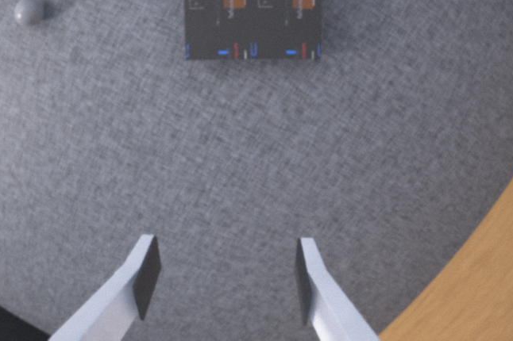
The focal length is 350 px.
The straight-line distance between the gripper tips and the box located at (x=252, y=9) is 300 mm.
In the wrist camera frame, the gripper points at the ball by going up.
Weighing point (x=439, y=54) against point (x=209, y=152), the one closer to the hand is point (x=209, y=152).
In the left-right direction, the ball is displaced from the claw by 280 mm left.
Seen from the hand camera, aiming at point (x=117, y=17) calls for a shift up.
The remaining forward travel before the fingers are even with the ball is 281 mm.
